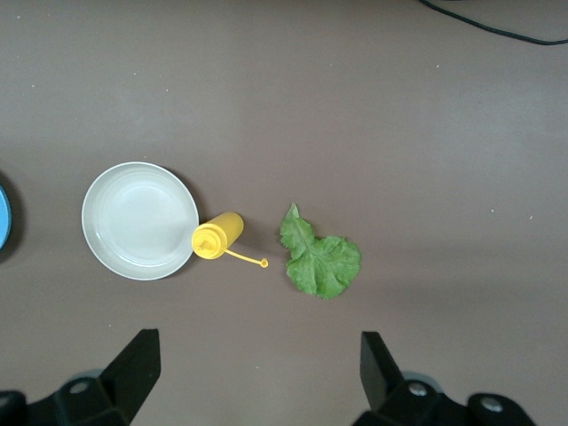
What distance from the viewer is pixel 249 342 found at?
61.4cm

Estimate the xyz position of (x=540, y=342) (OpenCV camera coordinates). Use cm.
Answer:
(44.1, 22.2, 59.1)

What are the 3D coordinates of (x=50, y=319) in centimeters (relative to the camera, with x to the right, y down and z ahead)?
(-43.3, 19.2, 62.3)

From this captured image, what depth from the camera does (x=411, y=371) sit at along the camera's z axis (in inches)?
23.96

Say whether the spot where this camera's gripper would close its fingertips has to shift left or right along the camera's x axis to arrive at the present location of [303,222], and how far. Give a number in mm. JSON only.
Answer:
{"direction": "right", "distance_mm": 38}

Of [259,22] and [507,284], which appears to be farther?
[507,284]

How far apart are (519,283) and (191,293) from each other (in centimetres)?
56.5

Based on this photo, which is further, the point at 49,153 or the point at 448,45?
the point at 49,153

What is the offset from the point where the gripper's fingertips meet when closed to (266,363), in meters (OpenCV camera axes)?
(-0.024, 0.210, 0.455)

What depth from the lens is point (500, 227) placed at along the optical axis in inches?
22.26

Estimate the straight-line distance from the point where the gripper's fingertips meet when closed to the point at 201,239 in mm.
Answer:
292

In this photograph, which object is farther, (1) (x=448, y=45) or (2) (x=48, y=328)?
(2) (x=48, y=328)

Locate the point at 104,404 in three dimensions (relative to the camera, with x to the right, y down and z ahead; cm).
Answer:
(-5.4, 5.6, 10.0)

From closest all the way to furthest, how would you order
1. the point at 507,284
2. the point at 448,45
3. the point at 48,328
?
the point at 448,45, the point at 507,284, the point at 48,328

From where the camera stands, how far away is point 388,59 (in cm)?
53.5

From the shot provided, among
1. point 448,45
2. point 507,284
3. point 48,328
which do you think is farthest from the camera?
point 48,328

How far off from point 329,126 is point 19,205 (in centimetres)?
55.4

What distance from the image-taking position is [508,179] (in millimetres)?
554

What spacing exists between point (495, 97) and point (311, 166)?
1.012 feet

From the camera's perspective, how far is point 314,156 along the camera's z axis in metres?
0.562

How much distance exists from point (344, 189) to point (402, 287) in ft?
0.643

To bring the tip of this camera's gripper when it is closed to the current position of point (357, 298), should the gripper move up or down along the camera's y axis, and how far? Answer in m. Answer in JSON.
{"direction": "down", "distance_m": 0.086}

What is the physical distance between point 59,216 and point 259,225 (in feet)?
1.157

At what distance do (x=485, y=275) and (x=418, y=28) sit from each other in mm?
417

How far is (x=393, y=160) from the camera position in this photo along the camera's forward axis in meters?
0.557

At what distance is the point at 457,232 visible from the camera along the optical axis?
1.869ft

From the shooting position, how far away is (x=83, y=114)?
56.8 cm
